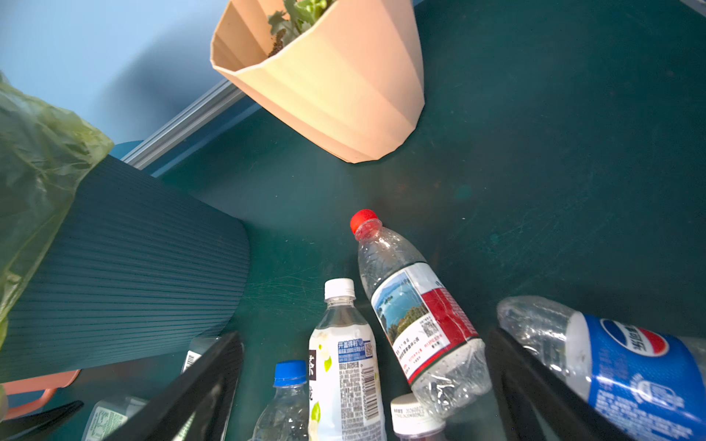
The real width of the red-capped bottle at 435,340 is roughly six centimetres.
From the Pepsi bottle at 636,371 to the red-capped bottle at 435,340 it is ten centimetres.
